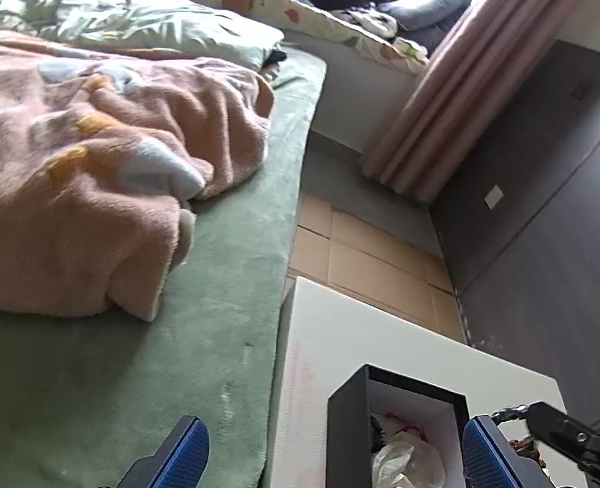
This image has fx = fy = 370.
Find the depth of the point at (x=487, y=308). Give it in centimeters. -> 116.8 cm or so.
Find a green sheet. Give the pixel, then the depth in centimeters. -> (x=27, y=400), 18.4 cm
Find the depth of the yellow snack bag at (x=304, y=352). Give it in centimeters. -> I can't find the yellow snack bag in this picture.
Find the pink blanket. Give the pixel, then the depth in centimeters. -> (x=45, y=181), 21.1 cm
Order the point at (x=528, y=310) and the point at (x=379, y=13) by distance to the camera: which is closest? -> The point at (x=528, y=310), it seems.
